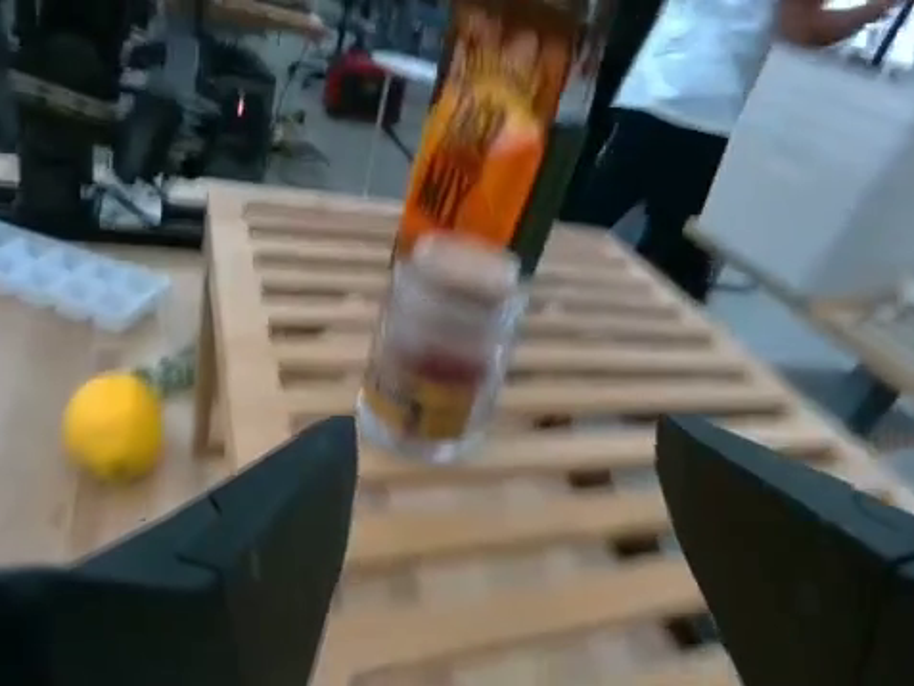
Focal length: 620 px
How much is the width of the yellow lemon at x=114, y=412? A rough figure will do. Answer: 5 centimetres
